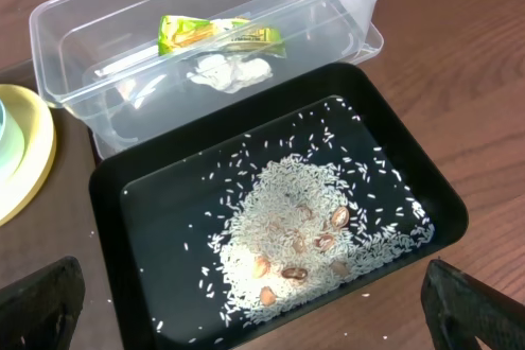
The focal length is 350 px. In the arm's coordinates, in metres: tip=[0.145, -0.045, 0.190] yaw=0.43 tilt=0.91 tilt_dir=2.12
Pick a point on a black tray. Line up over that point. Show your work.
Black tray: pixel (153, 190)
Where the gripper would land: (282, 320)
Gap right in the picture: about -0.120 m
Gap up in the picture: about 0.113 m
Picture right, in the arm's axes = (cos(yaw), sin(yaw)) = (cos(0.43), sin(0.43)) = (0.909, 0.417)
Picture up, in the arm's axes = (-sin(yaw), cos(yaw)) = (-0.417, 0.909)
Move = gap right * picture right + gap up * picture up = -0.120 * (0.909, 0.417) + 0.113 * (-0.417, 0.909) = (-0.156, 0.053) m
Goal = tip + move = (0.145, -0.045) + (-0.156, 0.053) = (-0.011, 0.008) m
Length of the move = sqrt((-0.156)^2 + 0.053^2) = 0.165 m
Lined up already (within 0.02 m)? 0.165 >= 0.02, so no
